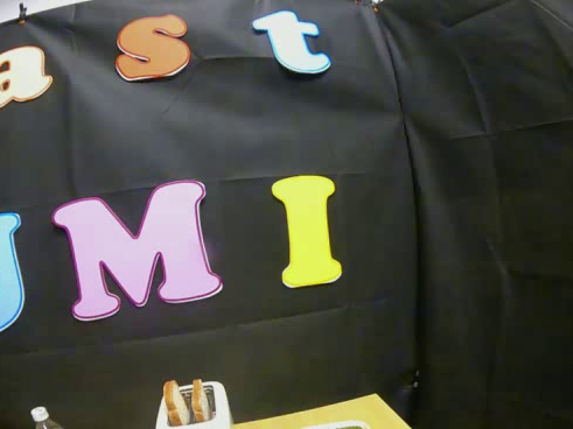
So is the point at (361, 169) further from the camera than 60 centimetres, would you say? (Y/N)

Y

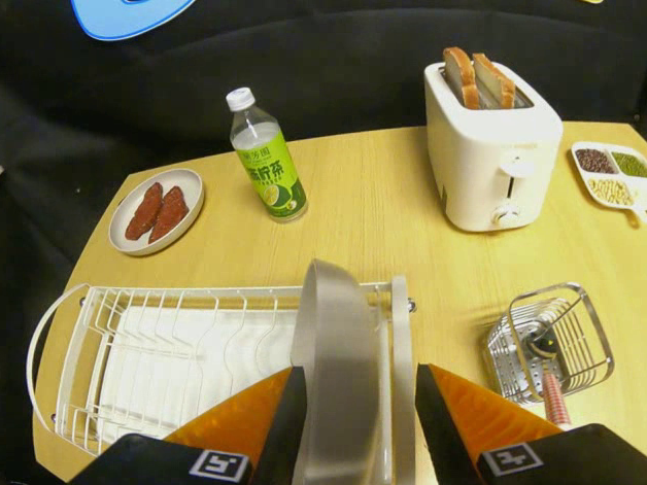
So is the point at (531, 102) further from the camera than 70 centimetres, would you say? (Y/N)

N

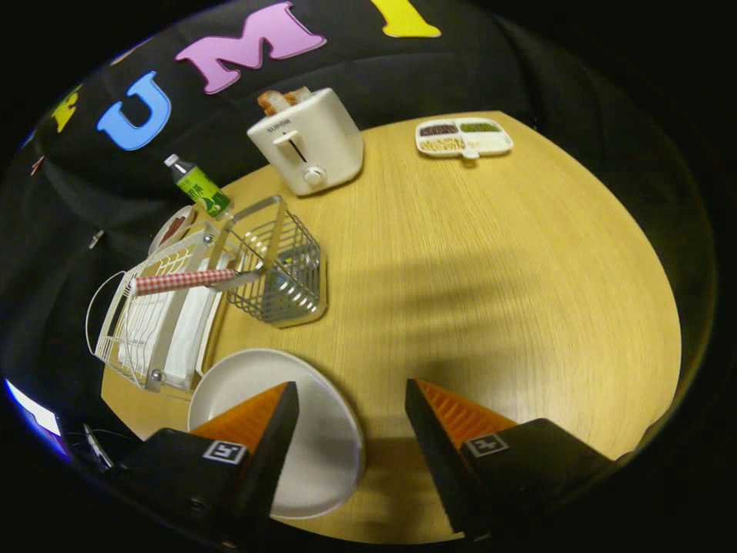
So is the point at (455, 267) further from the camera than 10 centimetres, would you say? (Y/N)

Y

